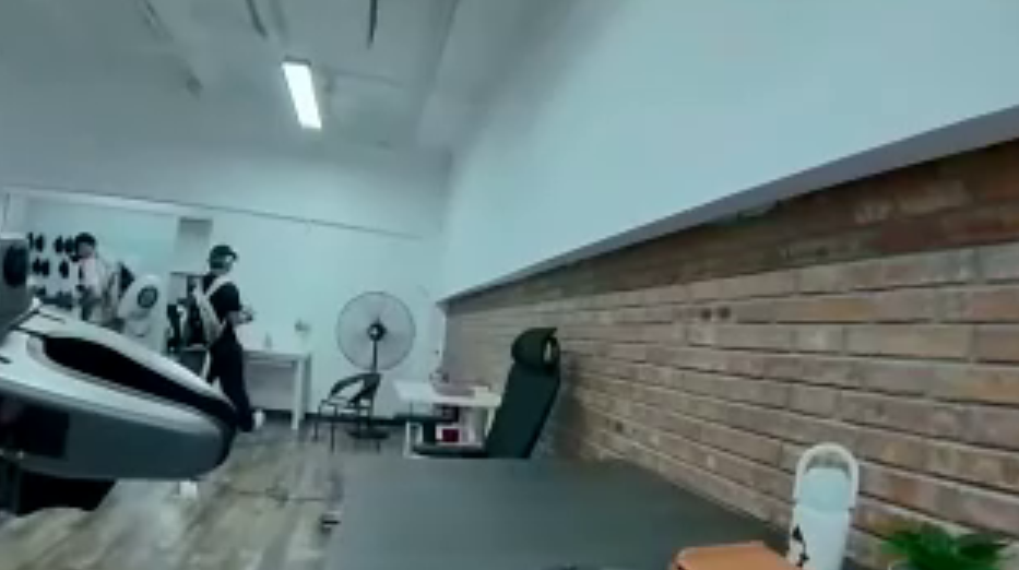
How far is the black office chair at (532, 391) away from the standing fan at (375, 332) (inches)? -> 133.6 inches
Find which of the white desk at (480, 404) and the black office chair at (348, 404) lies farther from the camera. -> the black office chair
